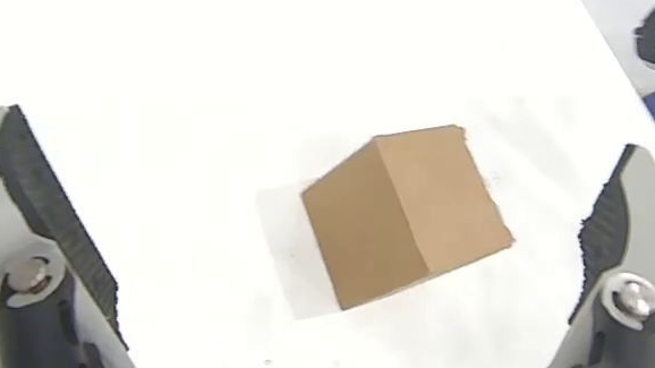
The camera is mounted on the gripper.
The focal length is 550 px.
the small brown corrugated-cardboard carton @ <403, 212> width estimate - 10.9 cm
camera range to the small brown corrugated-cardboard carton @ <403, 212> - 29.6 cm
